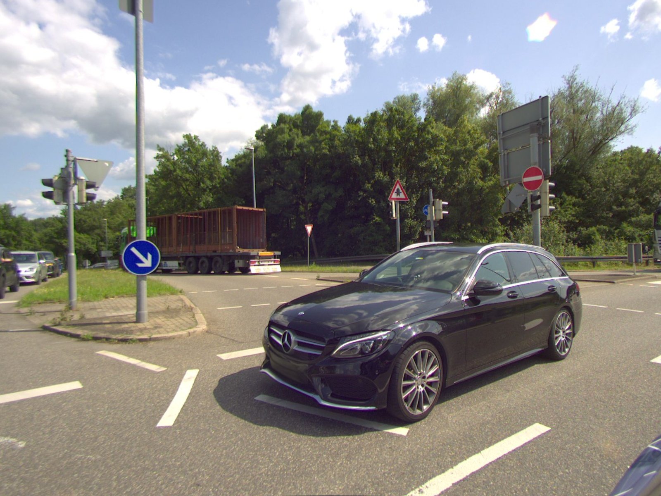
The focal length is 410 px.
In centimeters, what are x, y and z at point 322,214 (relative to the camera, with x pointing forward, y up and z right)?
(3103, 242, -57)

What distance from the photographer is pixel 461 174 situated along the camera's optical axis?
31.5m

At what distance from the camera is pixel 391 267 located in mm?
5320

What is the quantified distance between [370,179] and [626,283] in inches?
743

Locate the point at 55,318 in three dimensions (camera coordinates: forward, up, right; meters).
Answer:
(7.54, -1.25, -5.02)

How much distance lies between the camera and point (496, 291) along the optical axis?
4052mm

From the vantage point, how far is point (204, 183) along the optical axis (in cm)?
3250

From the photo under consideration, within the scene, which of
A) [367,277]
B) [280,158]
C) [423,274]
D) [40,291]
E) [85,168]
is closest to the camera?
[367,277]

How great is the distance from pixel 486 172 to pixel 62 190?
2780cm

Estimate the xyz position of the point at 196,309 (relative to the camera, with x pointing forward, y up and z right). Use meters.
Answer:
(8.53, -1.22, -2.78)

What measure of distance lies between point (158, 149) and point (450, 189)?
2330cm

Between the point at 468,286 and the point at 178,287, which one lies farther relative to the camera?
the point at 178,287

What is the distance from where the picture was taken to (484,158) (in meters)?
29.9

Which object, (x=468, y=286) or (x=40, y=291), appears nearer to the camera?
(x=468, y=286)

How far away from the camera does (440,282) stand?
5494 mm

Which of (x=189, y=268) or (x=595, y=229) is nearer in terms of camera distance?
(x=189, y=268)

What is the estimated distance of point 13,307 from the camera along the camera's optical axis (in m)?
10.3

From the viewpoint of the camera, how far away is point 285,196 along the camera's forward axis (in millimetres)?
31880

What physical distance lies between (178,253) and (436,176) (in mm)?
18564

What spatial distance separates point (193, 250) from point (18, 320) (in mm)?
17713

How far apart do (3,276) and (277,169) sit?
28.8 meters

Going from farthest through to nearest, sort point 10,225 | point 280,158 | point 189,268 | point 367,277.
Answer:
point 10,225
point 280,158
point 189,268
point 367,277

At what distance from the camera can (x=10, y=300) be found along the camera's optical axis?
11830mm
